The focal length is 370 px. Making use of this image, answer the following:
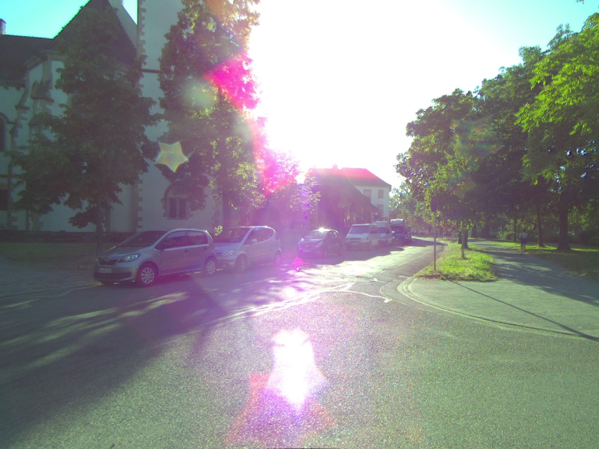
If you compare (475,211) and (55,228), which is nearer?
(475,211)

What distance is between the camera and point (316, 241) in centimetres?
1948

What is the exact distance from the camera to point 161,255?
32.3 ft

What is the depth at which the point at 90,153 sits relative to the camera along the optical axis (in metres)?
11.9

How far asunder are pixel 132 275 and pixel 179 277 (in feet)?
5.80

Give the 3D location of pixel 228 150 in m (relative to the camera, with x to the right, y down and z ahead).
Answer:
(-3.92, -3.94, 20.55)

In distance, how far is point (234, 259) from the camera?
12.4m

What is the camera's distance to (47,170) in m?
11.8

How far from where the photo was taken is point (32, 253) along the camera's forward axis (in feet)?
49.2

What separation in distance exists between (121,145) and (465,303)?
1240cm

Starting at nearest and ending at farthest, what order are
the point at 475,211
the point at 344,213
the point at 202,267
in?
1. the point at 202,267
2. the point at 475,211
3. the point at 344,213

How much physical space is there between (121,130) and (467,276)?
1343 cm

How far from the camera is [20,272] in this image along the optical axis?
1023 cm

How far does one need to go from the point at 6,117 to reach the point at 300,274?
31891 millimetres

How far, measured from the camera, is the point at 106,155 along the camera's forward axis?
498 inches

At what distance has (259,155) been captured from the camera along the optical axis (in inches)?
748

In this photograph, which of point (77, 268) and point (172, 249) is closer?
point (172, 249)

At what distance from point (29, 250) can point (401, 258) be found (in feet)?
56.4

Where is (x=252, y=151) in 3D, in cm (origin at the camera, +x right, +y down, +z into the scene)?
(-242, -359, 1904)

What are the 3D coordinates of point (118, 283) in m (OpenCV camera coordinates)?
(-4.69, 1.47, 9.62)

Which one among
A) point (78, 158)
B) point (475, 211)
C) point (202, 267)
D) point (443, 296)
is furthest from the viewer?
point (475, 211)

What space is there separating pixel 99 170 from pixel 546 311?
44.6 feet

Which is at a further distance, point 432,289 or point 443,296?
point 432,289
